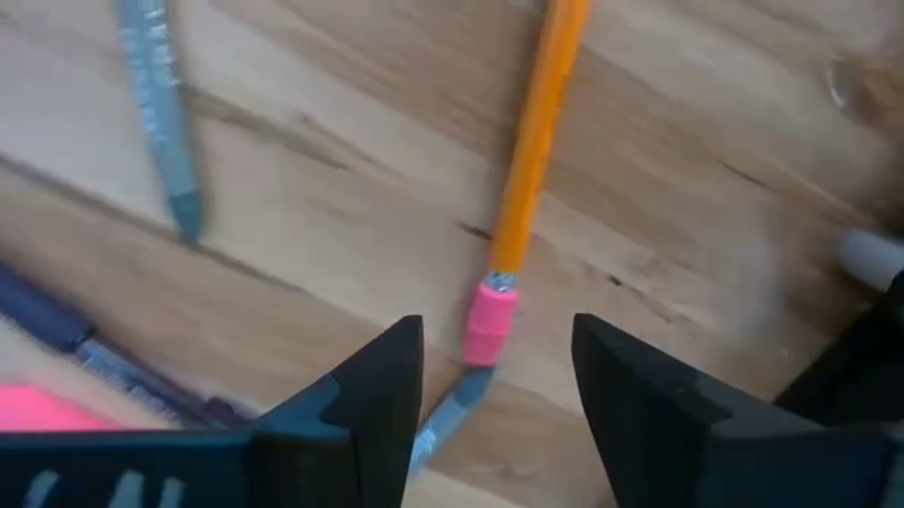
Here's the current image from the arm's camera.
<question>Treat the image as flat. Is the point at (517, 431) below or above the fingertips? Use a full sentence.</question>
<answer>In the image, the point at (517, 431) is below the fingertips.</answer>
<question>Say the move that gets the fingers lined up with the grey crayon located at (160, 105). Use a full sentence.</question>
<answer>The planar move that aligns the end effector with the grey crayon located at (160, 105) is 0.08 metres to the left and 0.05 metres up.</answer>
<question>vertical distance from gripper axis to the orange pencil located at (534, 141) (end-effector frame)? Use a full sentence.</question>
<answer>Looking through the wrist camera, the vertical separation between the gripper's forward line and the orange pencil located at (534, 141) is 0.04 metres up.</answer>
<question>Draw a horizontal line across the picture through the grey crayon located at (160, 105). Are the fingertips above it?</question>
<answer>No.</answer>
